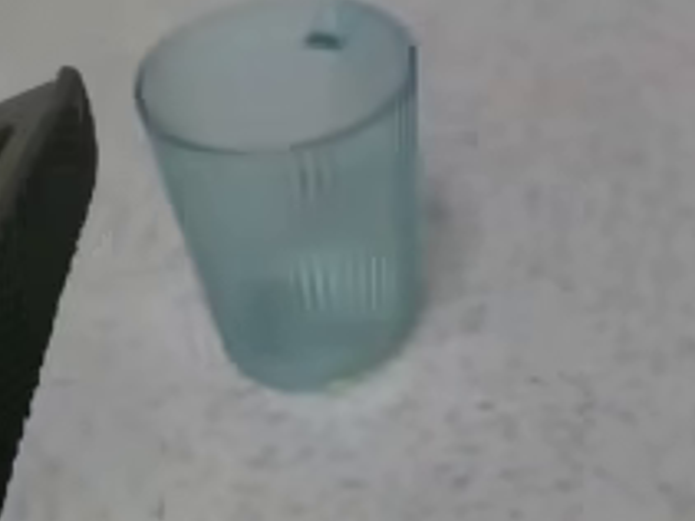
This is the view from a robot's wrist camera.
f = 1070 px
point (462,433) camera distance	14 inches.
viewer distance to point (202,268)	13 inches.
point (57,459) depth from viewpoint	14 inches.
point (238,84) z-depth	14 inches.
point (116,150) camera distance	19 inches.
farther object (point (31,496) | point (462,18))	Point (462,18).
